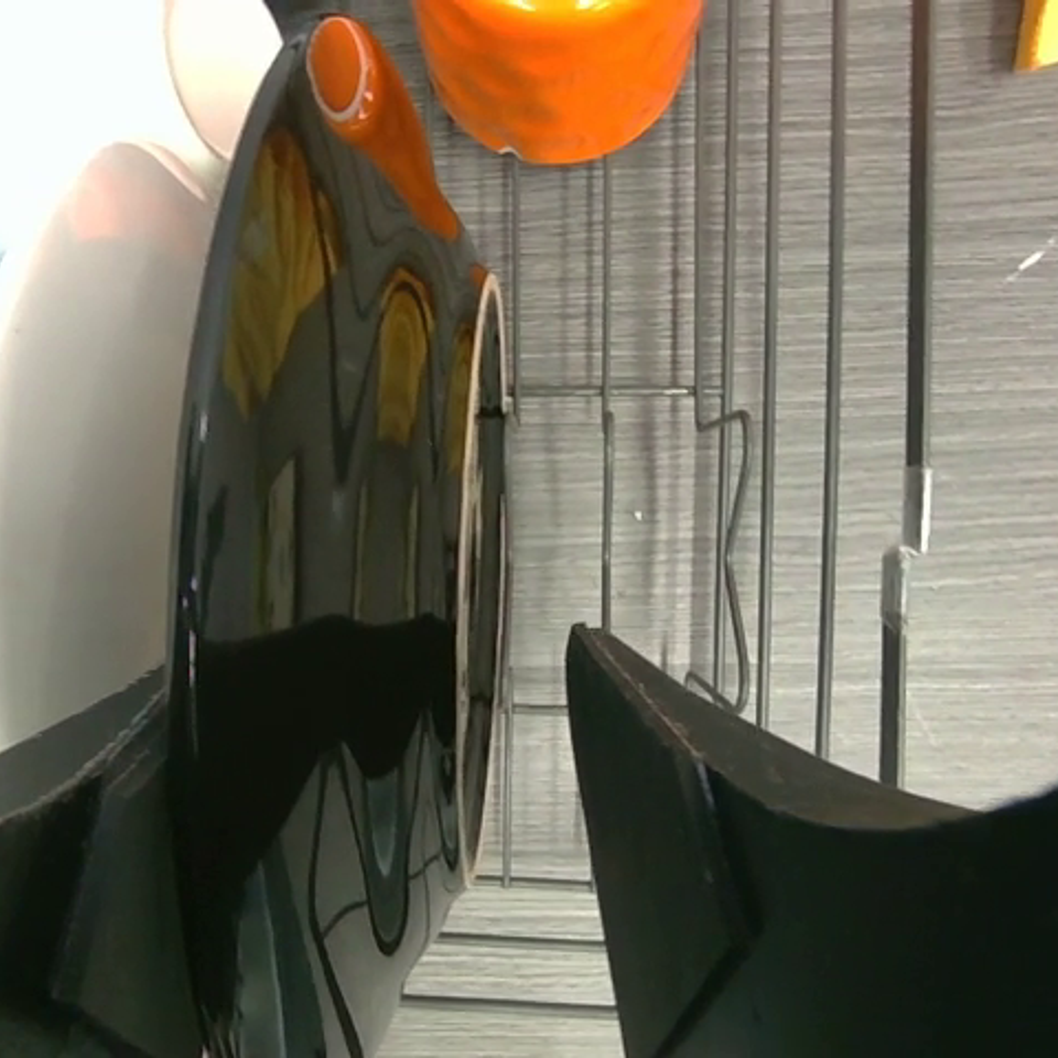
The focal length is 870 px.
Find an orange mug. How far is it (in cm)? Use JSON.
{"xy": [554, 82], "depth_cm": 23.7}
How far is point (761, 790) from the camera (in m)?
0.077
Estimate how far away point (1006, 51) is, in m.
0.296
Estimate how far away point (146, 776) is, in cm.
8.6
